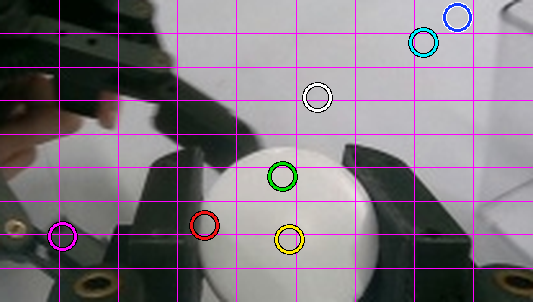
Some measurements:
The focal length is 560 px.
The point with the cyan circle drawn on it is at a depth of 36.1 cm.
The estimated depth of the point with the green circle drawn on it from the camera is 8.7 cm.
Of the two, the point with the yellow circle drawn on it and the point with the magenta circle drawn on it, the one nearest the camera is the point with the yellow circle drawn on it.
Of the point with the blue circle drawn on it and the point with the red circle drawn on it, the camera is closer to the point with the red circle drawn on it.
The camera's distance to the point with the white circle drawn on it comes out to 34.0 cm.
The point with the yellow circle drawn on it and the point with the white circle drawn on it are 26.3 cm apart.
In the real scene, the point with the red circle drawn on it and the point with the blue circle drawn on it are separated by 33.7 cm, point to point.
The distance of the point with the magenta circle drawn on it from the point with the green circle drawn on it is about 9.2 cm.
